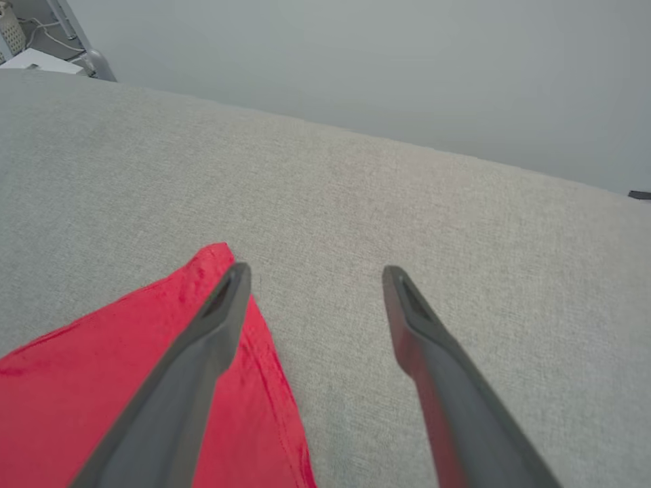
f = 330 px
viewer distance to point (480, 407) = 2.5 inches
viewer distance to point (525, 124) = 21.0 inches
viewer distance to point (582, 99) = 18.8 inches
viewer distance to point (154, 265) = 11.2 inches
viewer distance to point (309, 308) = 10.6 inches
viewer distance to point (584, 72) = 17.6 inches
